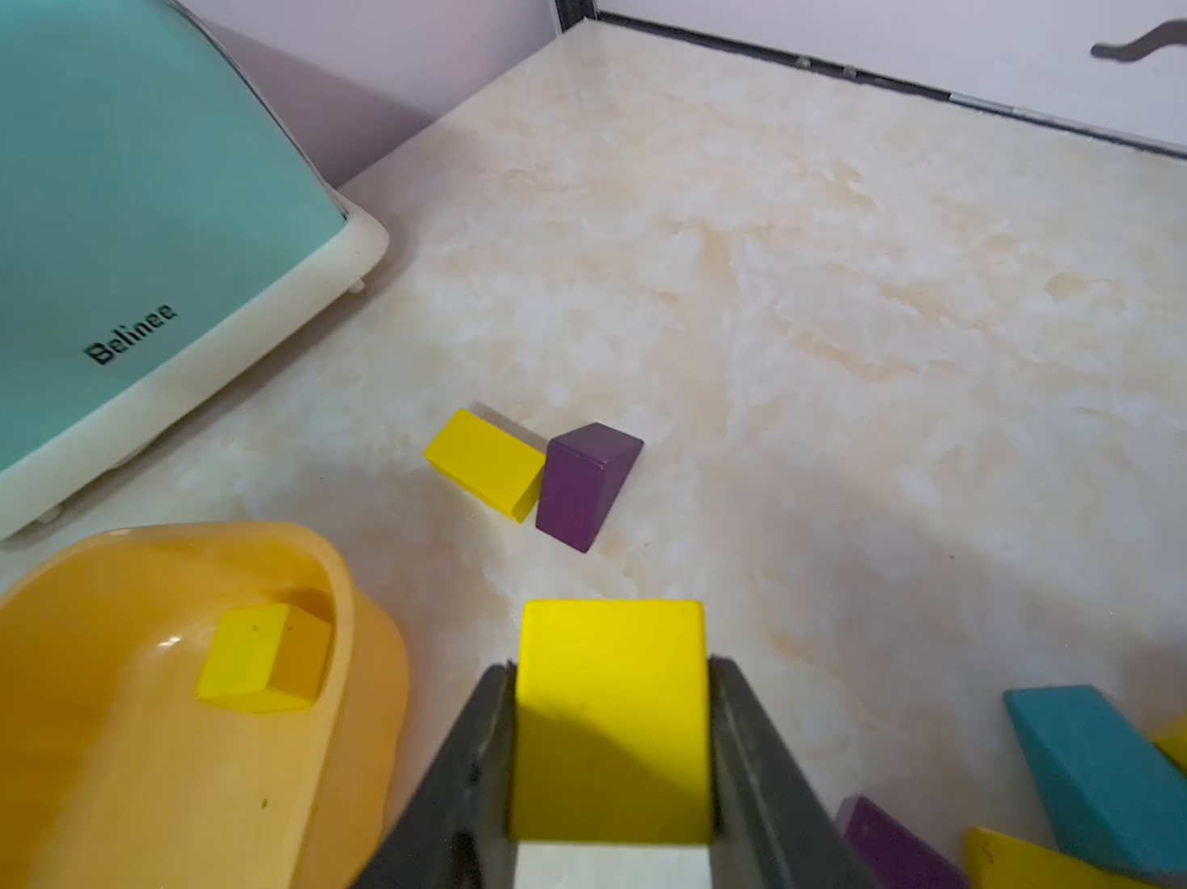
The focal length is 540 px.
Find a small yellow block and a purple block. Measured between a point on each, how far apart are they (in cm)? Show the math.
Small yellow block: at (264, 662), depth: about 20.4 cm
Purple block: at (592, 454), depth: about 23.3 cm
Offset in the image plane: about 14.1 cm
Depth offset = 23.3 - 20.4 = 2.9 cm
Total distance = sqrt(offset in the image plane^2 + depth offset^2) = sqrt(14.1^2 + 2.9^2) = 14.4 cm
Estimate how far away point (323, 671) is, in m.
0.227
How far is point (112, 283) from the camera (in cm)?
27.6
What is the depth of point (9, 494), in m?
0.282
